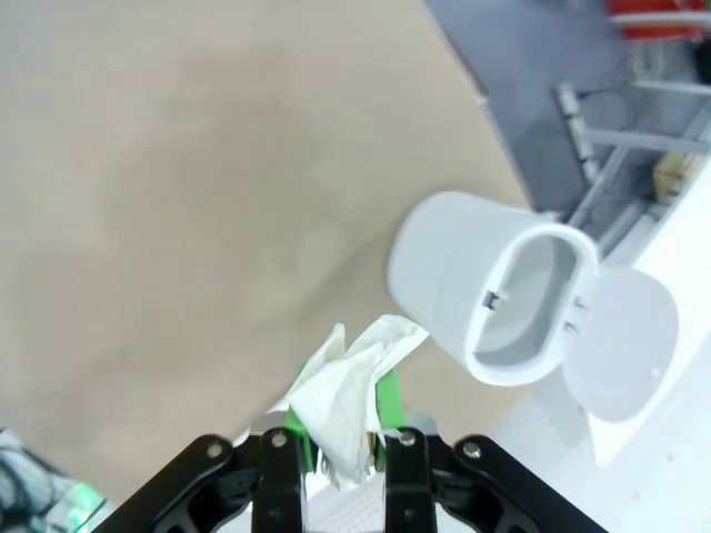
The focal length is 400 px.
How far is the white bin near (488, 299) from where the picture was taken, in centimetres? 26.2
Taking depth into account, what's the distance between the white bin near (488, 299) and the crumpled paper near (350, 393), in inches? 6.6
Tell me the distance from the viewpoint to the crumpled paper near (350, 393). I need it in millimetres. 122
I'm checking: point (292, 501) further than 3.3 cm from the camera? Yep
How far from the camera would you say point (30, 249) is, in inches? 10.2
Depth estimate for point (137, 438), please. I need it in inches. 13.8
